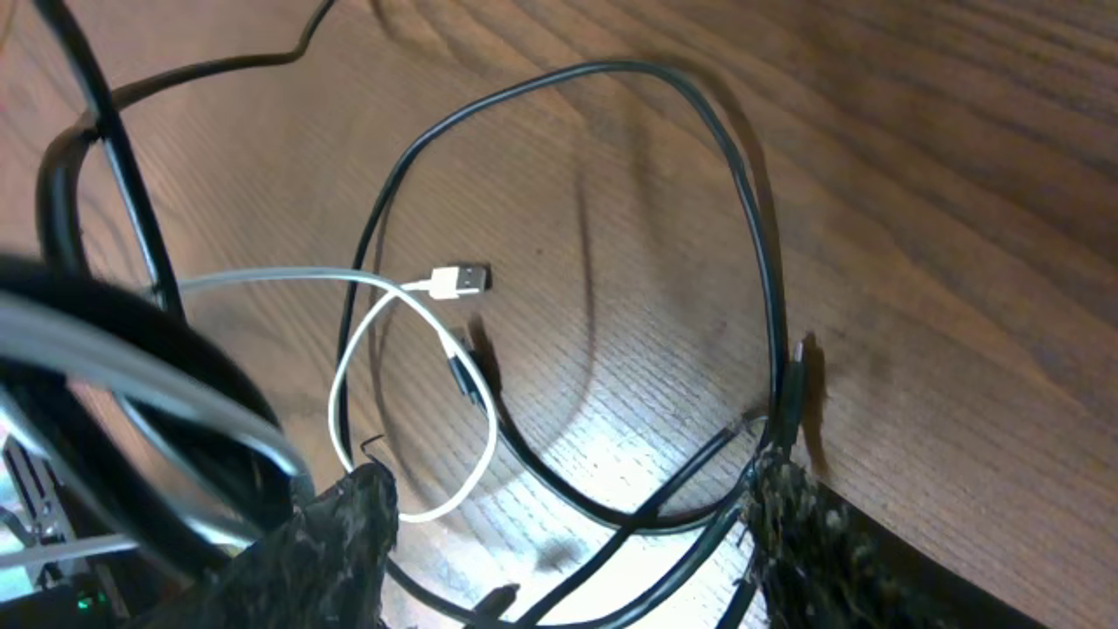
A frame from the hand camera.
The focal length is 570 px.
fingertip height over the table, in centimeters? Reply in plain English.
The fingertips are 12.3 cm off the table.
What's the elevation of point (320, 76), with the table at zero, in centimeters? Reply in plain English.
Point (320, 76) is 0.0 cm above the table.
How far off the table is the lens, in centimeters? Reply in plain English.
The camera is 20.8 cm above the table.
